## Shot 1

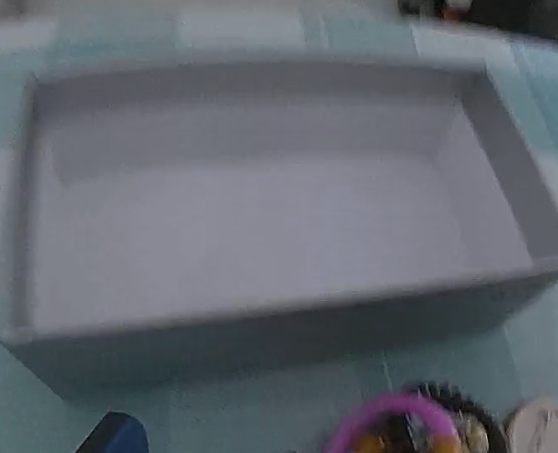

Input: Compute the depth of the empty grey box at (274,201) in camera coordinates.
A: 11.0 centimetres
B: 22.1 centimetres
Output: B
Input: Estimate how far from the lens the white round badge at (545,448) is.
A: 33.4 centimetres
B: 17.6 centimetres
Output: B
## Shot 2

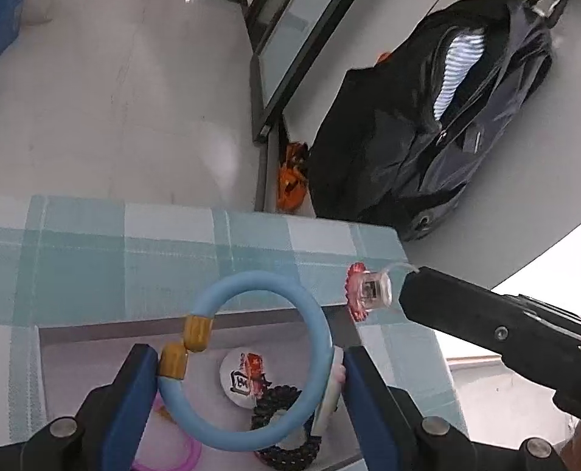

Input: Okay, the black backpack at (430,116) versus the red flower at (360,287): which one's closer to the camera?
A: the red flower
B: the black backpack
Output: A
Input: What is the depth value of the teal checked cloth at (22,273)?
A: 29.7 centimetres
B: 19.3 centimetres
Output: B
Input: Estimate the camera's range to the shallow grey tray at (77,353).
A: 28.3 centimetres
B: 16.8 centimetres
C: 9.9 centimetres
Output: B
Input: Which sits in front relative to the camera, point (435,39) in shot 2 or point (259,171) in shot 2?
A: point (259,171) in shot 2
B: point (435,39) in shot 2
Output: B
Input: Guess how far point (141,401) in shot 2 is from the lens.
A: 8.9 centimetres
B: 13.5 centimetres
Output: A
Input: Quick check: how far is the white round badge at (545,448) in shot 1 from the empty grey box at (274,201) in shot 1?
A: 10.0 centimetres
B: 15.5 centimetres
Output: B
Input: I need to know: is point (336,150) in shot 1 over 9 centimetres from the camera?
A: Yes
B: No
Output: A
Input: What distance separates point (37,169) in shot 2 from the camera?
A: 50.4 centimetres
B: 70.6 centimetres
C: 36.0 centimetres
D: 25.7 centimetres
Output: B
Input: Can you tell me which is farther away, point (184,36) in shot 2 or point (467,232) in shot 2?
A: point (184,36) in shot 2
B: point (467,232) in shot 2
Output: A
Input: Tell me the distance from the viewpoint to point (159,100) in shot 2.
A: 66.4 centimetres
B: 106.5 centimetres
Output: B
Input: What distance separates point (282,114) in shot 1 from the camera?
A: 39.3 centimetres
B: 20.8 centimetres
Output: B
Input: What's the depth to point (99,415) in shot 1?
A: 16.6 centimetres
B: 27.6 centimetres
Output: A
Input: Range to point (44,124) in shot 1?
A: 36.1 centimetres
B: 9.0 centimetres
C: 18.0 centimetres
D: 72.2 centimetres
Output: C
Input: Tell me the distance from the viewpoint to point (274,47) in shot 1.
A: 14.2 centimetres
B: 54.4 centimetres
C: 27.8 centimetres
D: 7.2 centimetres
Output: C
